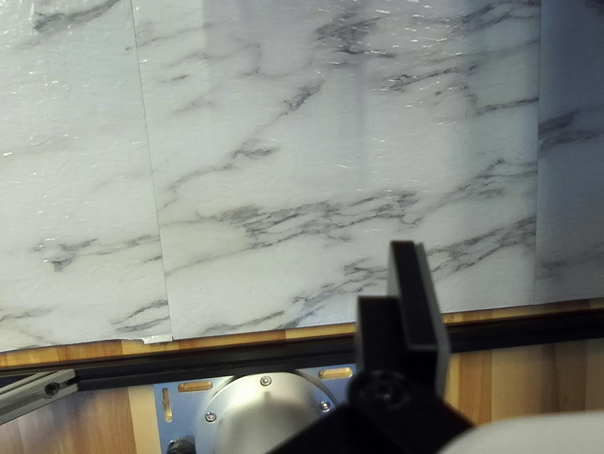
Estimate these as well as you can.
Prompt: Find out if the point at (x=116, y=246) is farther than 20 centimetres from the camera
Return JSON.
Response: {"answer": true}

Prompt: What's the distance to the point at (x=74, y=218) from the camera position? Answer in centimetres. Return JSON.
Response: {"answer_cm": 52.7}

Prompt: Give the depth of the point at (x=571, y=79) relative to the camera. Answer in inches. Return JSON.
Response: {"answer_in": 21.2}

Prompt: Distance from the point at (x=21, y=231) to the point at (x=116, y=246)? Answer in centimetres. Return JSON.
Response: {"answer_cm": 7.1}

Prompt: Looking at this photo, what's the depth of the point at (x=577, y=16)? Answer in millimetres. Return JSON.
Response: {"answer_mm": 527}

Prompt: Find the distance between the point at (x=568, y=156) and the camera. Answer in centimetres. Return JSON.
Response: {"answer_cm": 55.1}

